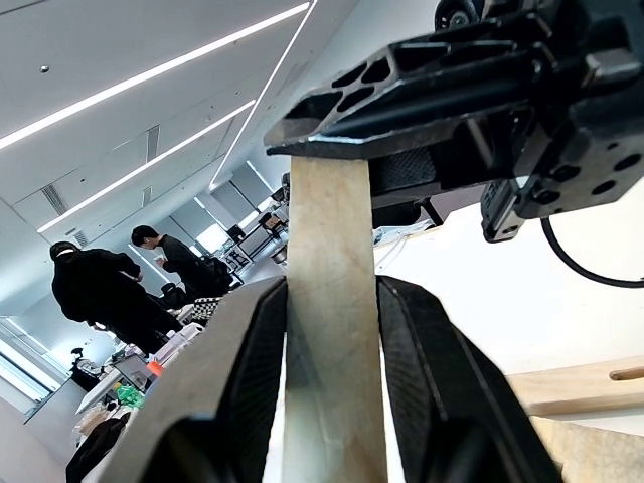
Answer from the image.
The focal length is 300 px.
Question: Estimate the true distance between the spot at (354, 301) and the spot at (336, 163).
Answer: Measured point to point, the spot at (354, 301) and the spot at (336, 163) are 4.7 cm apart.

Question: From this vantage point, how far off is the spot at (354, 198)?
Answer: Relative to the camera, the spot at (354, 198) sits at a depth of 9.7 cm.

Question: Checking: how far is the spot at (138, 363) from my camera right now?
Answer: The spot at (138, 363) appears at a camera distance of 88.6 cm.

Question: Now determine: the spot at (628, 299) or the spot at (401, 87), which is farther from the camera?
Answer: Of the two, the spot at (628, 299) and the spot at (401, 87), the farther is the spot at (628, 299).

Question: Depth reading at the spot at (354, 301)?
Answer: Along the camera's viewing axis, the spot at (354, 301) is 8.7 cm out.

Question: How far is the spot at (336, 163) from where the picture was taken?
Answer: The z-distance from the camera to the spot at (336, 163) is 10.1 cm.

